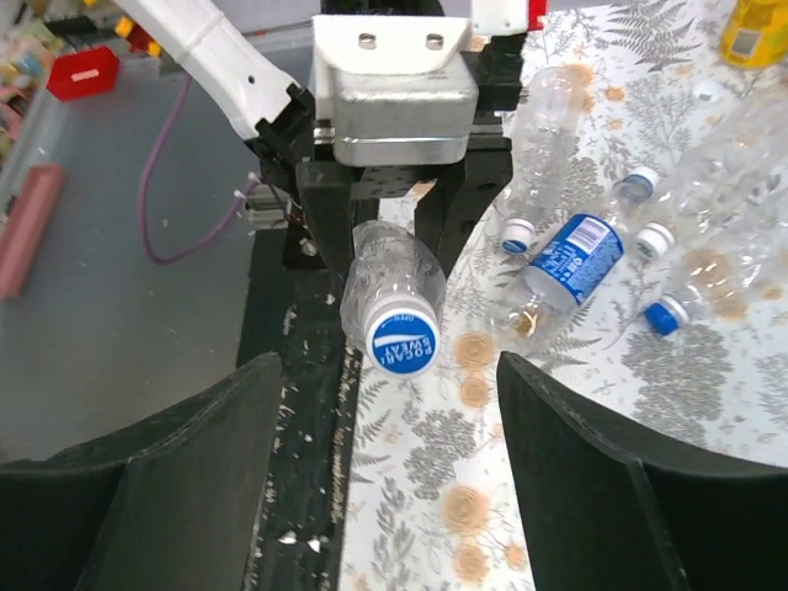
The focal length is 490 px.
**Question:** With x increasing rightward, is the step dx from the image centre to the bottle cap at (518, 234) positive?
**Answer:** yes

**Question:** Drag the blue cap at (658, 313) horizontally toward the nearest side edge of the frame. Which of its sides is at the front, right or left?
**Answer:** right

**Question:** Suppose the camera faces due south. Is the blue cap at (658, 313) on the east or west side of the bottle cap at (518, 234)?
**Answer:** west

